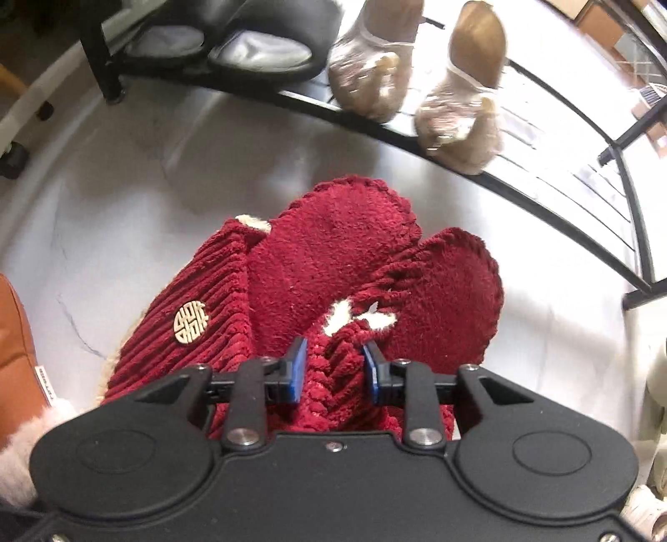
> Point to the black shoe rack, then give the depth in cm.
x=542, y=210, 25.0 cm
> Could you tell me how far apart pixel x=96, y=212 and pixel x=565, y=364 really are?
50.6 cm
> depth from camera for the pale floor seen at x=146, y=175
24.6 cm
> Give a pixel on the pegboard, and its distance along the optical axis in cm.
I'd need a view that shows the pegboard, and this one doesn't.
